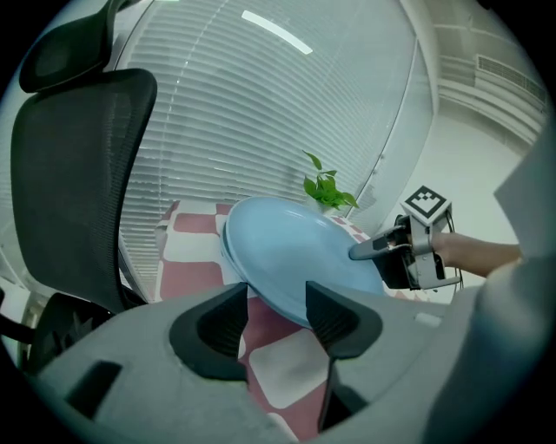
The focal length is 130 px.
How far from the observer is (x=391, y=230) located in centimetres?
17.3

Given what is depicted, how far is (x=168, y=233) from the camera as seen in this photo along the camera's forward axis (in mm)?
199

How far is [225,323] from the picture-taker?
0.071 metres

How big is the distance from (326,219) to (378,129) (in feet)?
2.256

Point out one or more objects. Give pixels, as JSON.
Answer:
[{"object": "black chair", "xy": [69, 173]}]

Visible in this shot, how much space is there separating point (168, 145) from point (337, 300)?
42.3 cm

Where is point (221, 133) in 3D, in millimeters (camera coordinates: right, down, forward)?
(-145, -225, 288)

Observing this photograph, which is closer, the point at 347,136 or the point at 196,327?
the point at 196,327

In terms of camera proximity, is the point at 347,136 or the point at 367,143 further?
the point at 367,143

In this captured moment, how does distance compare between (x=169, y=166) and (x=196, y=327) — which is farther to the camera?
(x=169, y=166)

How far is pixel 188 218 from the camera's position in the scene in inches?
10.05

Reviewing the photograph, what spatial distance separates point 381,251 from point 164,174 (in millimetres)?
506

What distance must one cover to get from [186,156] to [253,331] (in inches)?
15.51

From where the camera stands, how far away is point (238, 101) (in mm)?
255

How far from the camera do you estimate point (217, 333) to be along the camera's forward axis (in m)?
0.062

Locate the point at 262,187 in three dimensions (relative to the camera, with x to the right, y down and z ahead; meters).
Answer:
(-0.052, -0.110, 0.441)

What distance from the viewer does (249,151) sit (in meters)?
0.350

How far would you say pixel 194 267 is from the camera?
0.171 m
